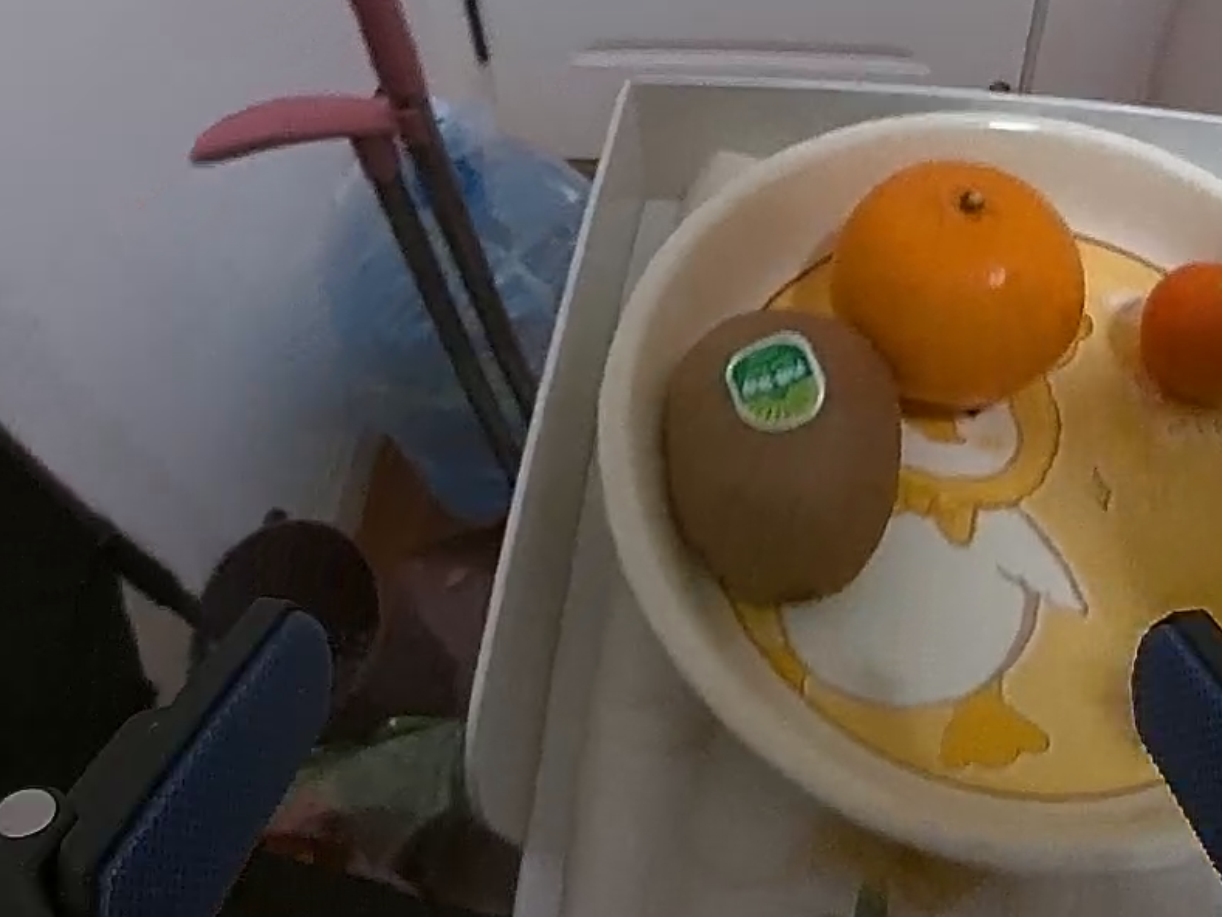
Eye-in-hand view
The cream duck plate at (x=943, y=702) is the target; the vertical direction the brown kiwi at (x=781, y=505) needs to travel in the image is down.
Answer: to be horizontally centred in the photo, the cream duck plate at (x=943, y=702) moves left.
